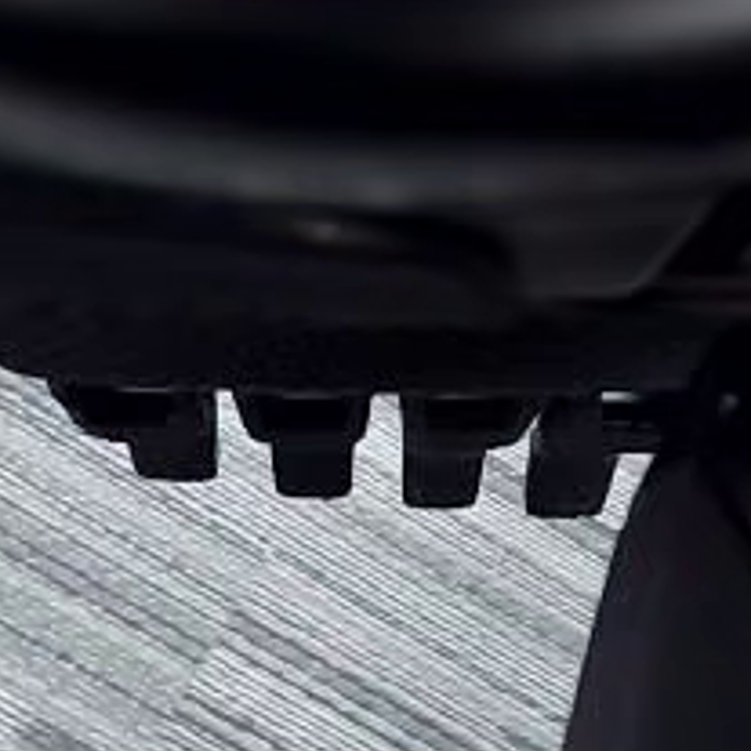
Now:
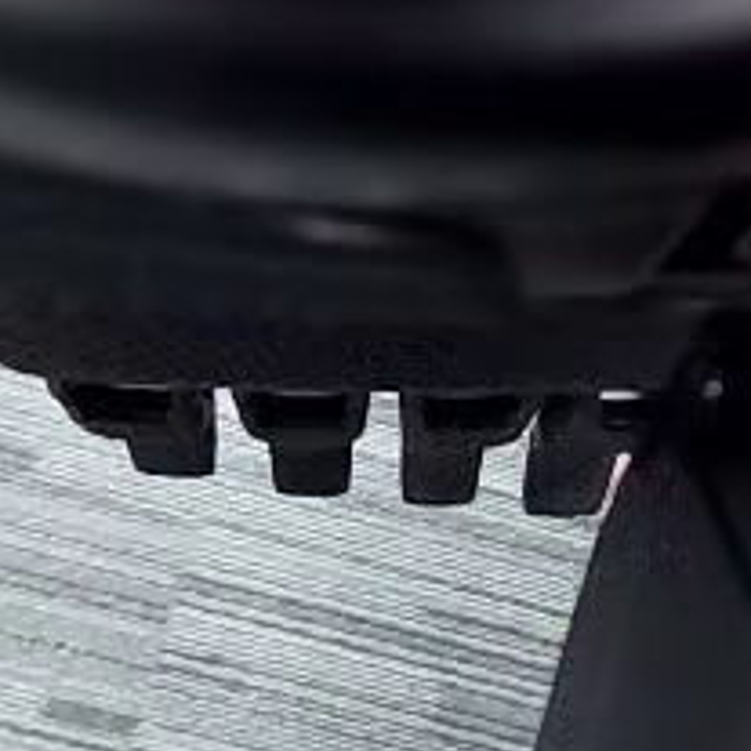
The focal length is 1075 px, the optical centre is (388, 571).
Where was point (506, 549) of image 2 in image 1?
hidden
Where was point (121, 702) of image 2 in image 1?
[118, 745]
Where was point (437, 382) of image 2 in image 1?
on the gripper
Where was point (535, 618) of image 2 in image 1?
out of view
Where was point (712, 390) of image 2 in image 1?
on the gripper
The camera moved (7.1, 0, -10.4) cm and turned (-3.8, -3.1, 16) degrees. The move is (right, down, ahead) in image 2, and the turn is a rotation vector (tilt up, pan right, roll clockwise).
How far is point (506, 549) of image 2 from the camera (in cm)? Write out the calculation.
Match in image 1: hidden, so can't triangulate
Depth by eye ≈ 60.6 cm
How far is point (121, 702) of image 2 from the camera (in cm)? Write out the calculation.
Match in image 1: (118, 745)
Lens distortion: small
Corrected for the turn = (118, 745) rotated by (3.8, 3.1, -16) degrees = (228, 730)
Parallax in x = 228 - 121 = 107 px
Pixels from centre = 228 - 388 = -160 px
Depth = (focal length × move right - pixels from centre × move ahead) / parallax = (1075 × 7.1 - (-160) × (-10.4)) / 107 = (7632.5 - 1664) / 107 = 5968.5 / 107 = 55.8 cm
